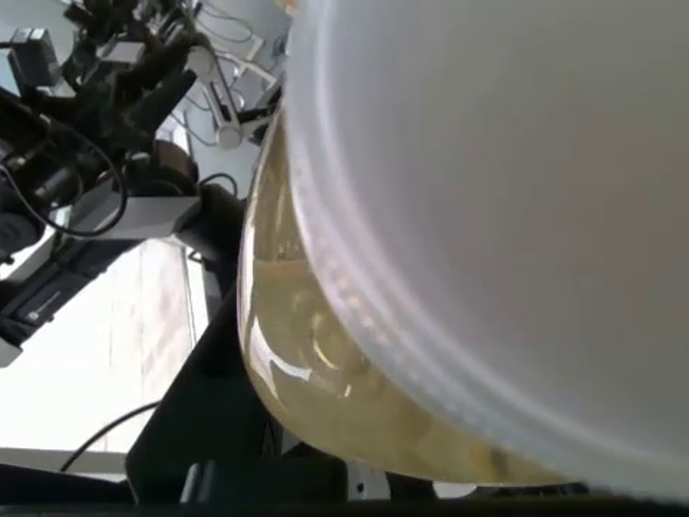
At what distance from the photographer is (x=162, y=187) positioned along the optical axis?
19.94 inches

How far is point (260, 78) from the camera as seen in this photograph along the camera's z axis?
2.413 metres

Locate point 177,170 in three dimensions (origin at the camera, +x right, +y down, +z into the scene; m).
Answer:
(-0.180, -0.096, 0.519)

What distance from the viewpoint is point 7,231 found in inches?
18.86

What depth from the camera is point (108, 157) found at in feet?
1.579

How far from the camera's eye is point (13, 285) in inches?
19.77

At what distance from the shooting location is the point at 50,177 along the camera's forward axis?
0.471 meters

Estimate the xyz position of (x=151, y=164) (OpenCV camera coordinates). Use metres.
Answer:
(-0.201, -0.098, 0.501)

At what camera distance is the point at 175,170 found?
517 millimetres

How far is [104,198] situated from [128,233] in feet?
0.134

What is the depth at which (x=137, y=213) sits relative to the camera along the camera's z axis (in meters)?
0.495

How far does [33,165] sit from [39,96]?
66 mm

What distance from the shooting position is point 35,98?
46.4 cm

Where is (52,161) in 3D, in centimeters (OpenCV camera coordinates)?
(-28.2, -9.4, 46.9)
